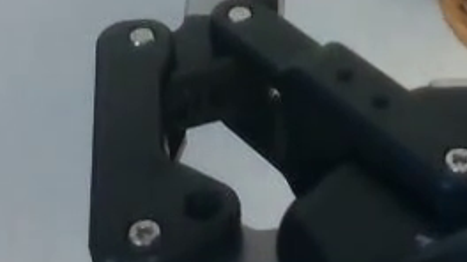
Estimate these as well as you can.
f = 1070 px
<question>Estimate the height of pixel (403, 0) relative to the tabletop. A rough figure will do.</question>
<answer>0 cm</answer>
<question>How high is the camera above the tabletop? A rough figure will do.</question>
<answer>37 cm</answer>
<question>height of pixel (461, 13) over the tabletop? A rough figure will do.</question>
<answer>7 cm</answer>
